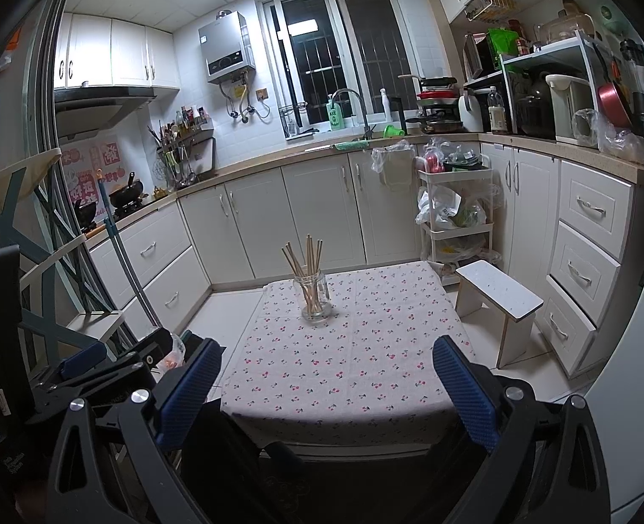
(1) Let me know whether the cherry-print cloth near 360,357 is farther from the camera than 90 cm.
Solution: No.
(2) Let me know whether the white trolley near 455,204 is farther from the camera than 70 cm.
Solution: Yes.
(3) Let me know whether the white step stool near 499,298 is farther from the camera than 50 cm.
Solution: Yes.
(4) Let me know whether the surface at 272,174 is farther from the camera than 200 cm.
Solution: No.
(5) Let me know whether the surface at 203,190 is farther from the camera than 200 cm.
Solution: No.
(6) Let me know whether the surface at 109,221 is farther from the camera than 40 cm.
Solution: Yes.
